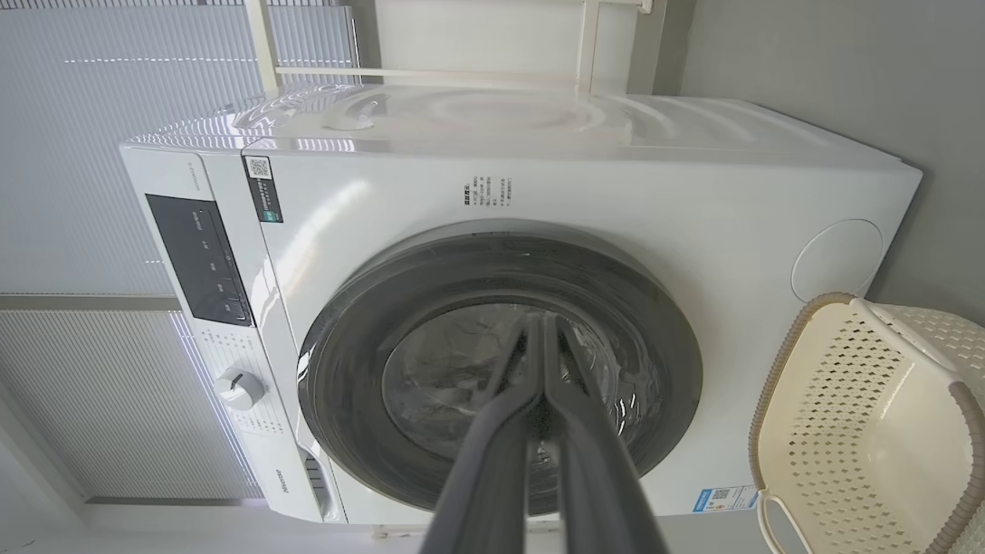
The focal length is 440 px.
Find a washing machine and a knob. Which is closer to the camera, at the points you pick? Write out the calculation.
Washing machine: pixel (382, 217), depth ~ 44.4 cm
Knob: pixel (237, 385), depth ~ 54.0 cm
Depths: 44.4 < 54.0
Answer: washing machine
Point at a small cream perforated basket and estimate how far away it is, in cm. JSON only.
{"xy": [905, 405], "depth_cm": 49.4}
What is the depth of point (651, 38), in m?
1.145
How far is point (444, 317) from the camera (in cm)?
49.8
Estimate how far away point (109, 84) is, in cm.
127.9
